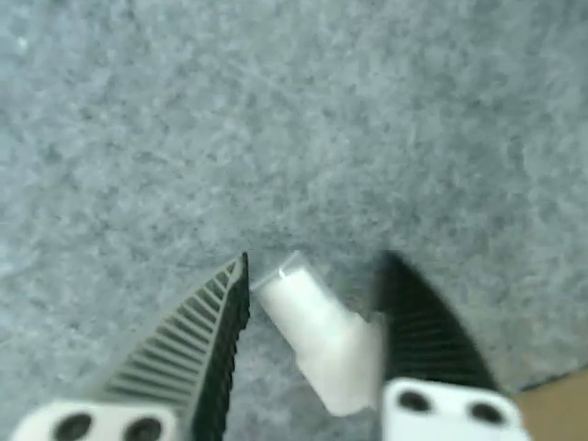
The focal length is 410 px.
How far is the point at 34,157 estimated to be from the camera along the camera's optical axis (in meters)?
0.113

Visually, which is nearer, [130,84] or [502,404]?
[502,404]

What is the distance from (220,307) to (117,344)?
5.5 centimetres

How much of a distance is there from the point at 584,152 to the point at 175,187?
12.3 cm

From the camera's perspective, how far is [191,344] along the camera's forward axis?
9.4 cm

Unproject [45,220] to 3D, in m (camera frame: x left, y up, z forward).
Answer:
(0.071, 0.001, 0.120)

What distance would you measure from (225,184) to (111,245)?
0.039m

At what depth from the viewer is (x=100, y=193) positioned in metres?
0.118

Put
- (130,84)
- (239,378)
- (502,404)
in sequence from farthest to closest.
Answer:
(239,378), (130,84), (502,404)

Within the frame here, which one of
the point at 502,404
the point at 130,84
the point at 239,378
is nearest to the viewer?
the point at 502,404

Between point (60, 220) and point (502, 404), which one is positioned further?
point (60, 220)

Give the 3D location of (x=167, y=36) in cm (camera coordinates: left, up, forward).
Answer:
(3.1, 4.6, 10.3)

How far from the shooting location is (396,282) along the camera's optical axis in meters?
0.115

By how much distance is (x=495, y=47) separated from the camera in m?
0.111

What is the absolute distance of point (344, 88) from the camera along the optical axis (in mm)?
112

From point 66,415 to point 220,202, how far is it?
66 mm

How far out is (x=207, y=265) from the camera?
12.9cm

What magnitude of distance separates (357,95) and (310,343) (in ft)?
0.223

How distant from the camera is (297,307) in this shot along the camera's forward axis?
0.371ft

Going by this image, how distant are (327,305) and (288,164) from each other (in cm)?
4.1

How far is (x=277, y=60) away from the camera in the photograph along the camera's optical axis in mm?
107

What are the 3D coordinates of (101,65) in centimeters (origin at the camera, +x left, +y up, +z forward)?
(4.8, 3.9, 10.5)
